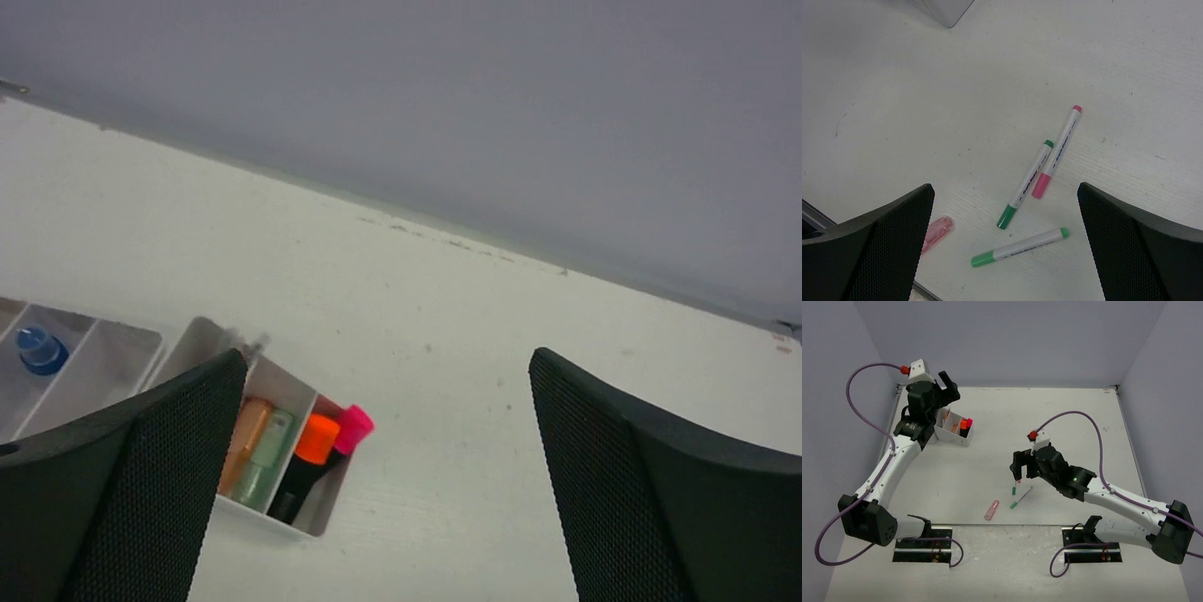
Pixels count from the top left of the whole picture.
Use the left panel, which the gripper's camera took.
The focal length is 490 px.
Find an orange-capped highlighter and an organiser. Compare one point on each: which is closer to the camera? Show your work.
Orange-capped highlighter: at (316, 440), depth ≈ 36.4 cm
Organiser: at (173, 355), depth ≈ 30.7 cm
Comparison: 30.7 < 36.4
Answer: organiser
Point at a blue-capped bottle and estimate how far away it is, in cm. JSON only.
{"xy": [39, 350], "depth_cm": 29.0}
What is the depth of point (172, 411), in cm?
11.2
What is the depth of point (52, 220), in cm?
44.4
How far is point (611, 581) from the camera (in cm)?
9.5
